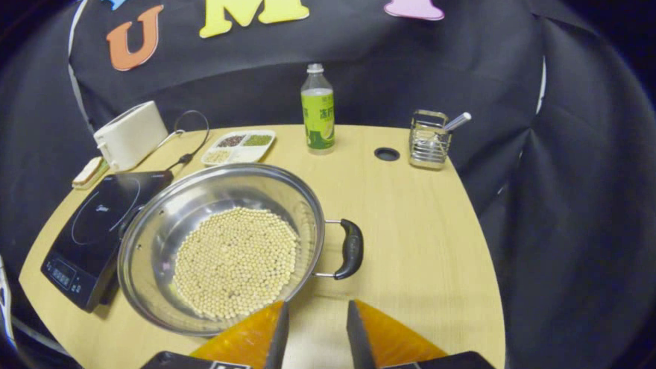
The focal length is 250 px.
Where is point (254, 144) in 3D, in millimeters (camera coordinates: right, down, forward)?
(-171, -111, 542)

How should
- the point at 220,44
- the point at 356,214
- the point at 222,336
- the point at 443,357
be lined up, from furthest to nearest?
1. the point at 220,44
2. the point at 356,214
3. the point at 222,336
4. the point at 443,357

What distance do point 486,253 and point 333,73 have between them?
64.5 cm

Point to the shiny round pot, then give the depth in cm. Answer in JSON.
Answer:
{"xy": [224, 244], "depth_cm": 30.1}

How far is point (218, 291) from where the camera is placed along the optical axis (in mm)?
242

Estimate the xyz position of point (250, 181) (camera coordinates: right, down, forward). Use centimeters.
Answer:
(-11.4, -0.7, 34.3)

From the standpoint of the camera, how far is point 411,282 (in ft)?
0.848

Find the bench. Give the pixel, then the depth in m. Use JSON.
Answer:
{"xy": [426, 236], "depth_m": 0.318}

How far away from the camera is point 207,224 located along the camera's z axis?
326 mm

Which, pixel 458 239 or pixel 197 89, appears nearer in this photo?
pixel 458 239

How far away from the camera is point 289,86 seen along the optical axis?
2.261 ft

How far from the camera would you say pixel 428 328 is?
0.205 meters

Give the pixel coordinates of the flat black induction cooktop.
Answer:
[94,236]

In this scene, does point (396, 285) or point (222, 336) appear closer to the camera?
point (222, 336)

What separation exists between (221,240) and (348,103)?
58.8cm

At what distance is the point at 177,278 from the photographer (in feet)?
0.818

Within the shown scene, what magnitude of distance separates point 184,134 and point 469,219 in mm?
821

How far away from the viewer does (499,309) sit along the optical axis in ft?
0.676

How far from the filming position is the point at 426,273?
0.876 ft

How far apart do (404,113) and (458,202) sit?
17.17 inches
